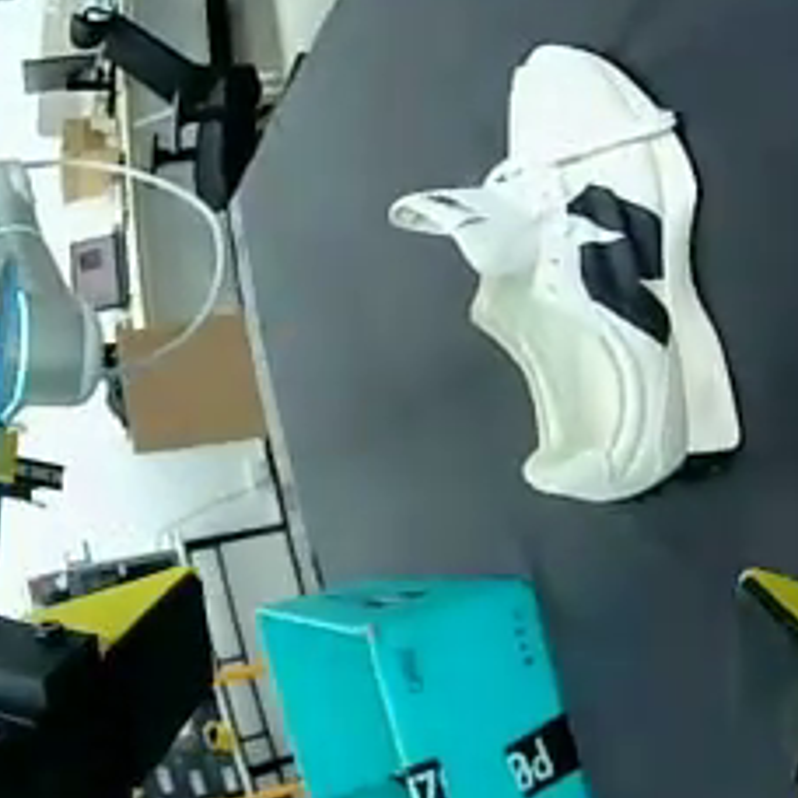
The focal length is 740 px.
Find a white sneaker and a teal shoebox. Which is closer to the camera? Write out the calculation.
White sneaker: pixel (575, 225), depth ~ 41.3 cm
Teal shoebox: pixel (428, 733), depth ~ 51.3 cm
Compare the depths: 41.3 < 51.3
Closer to the camera: white sneaker
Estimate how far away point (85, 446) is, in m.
2.947
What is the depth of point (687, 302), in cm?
42.6
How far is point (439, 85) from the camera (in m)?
0.661
